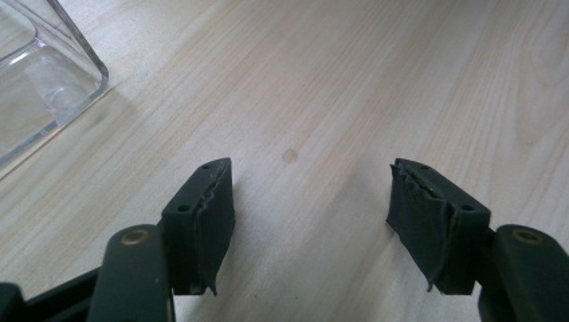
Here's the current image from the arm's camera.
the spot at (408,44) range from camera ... 145 mm
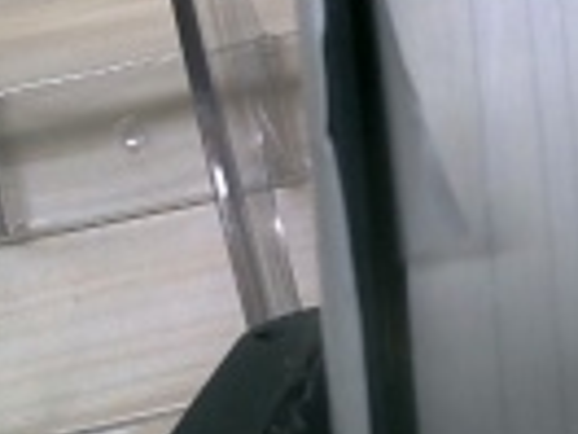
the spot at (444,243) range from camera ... 65 mm
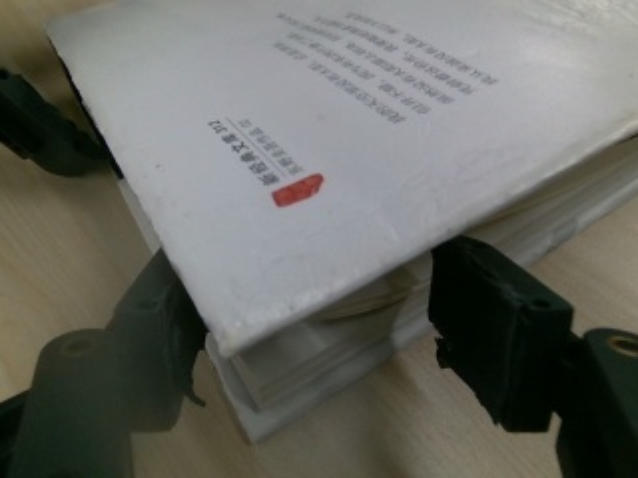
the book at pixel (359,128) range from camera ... 87 mm
